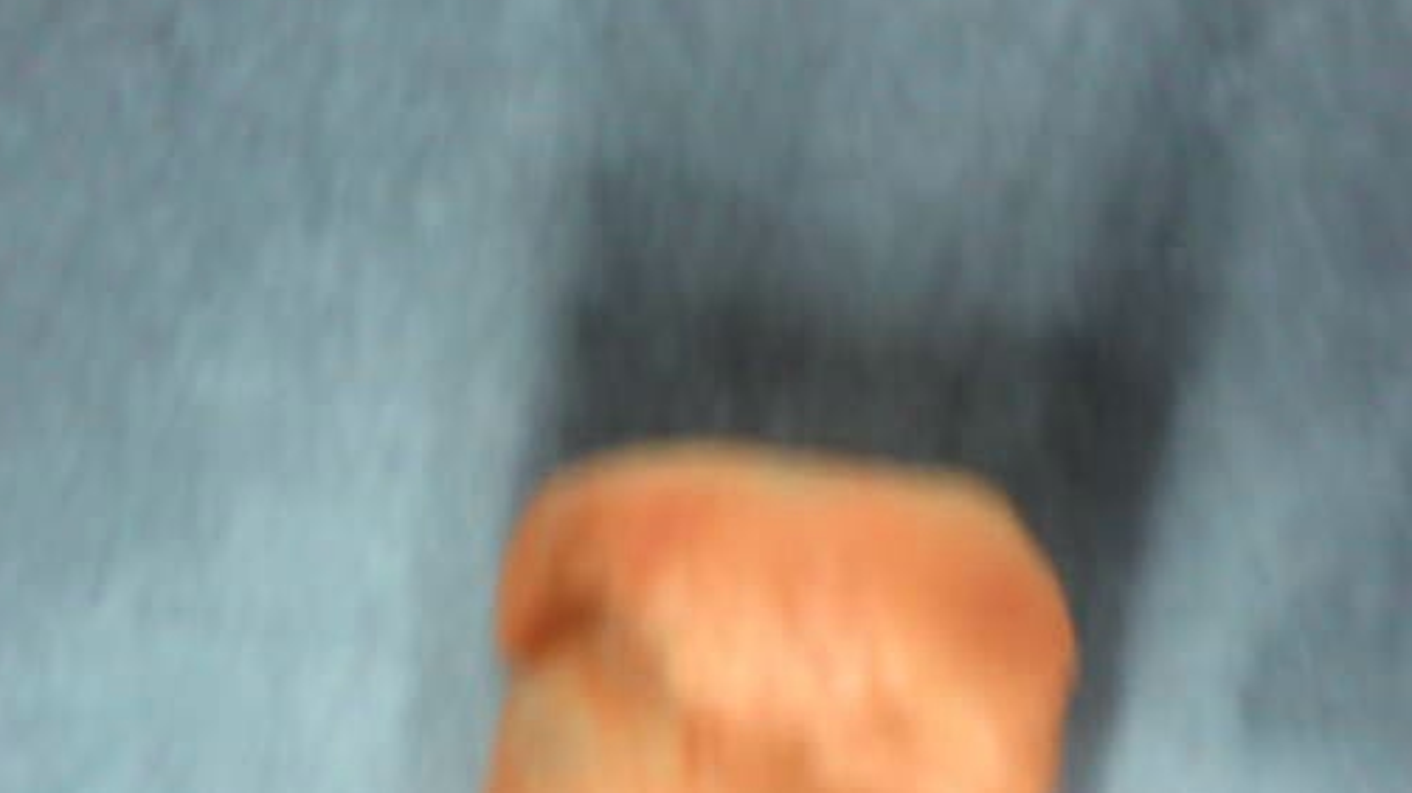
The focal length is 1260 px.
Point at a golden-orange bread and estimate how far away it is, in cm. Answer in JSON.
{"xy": [864, 611], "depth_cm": 11.2}
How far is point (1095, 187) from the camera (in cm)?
13.0
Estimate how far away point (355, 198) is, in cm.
14.5
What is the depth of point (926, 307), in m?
0.136
